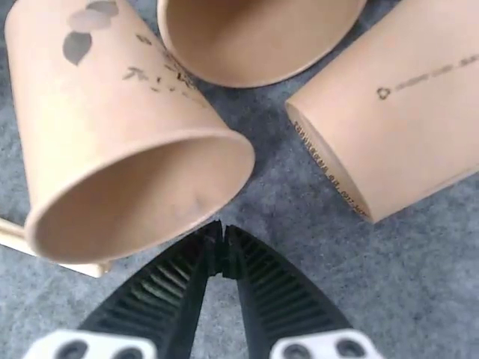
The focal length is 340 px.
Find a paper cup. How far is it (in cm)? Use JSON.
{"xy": [126, 142], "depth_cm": 8.1}
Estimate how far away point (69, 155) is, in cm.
8.2
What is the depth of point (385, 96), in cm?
9.7
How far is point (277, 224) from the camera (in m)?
0.146
